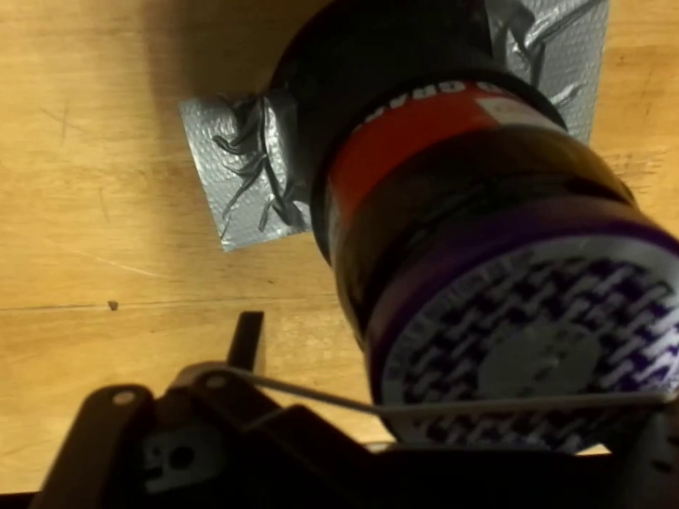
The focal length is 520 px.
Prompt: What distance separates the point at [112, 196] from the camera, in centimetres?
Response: Approx. 21.3 centimetres.

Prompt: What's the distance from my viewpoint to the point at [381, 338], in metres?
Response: Approx. 0.097 metres.

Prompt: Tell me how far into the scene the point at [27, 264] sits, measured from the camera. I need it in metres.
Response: Approx. 0.226 metres.

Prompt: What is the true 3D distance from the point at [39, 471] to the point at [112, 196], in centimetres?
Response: Approx. 19.9 centimetres.

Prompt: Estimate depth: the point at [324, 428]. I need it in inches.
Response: Approx. 3.6 inches.

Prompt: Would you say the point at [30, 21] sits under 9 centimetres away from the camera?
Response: No.

